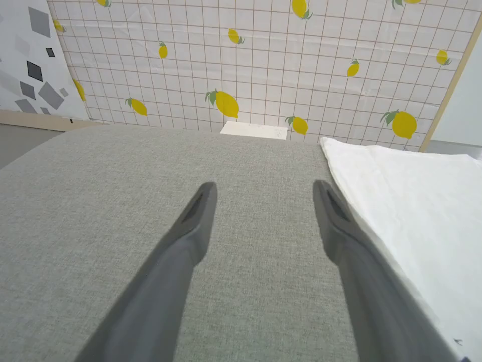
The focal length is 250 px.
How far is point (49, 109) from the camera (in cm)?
99.8
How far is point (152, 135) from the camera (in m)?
0.367
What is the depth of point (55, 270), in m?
0.176
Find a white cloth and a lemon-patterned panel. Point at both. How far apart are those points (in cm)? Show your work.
White cloth: pixel (462, 227), depth ≈ 22.6 cm
Lemon-patterned panel: pixel (261, 65), depth ≈ 77.1 cm
Offset in the image plane ≈ 42.8 cm
Depth offset = 77.1 - 22.6 = 54.5 cm
Straight-line distance = √(offset in the image plane² + depth offset²) = √(42.8² + 54.5²) = 69.3 cm
